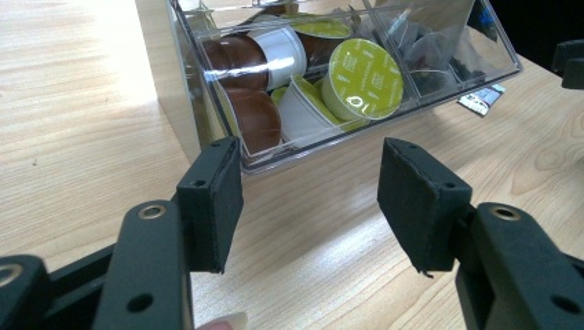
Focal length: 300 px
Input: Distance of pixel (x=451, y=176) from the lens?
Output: 8.2 cm
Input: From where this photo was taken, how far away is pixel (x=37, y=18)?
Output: 33.1 cm
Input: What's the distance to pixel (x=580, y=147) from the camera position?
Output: 33.4 cm
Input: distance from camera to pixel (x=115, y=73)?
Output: 29.1 cm
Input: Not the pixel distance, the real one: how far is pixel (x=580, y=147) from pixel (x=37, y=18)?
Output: 62.5 cm
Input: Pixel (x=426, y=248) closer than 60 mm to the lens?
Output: no
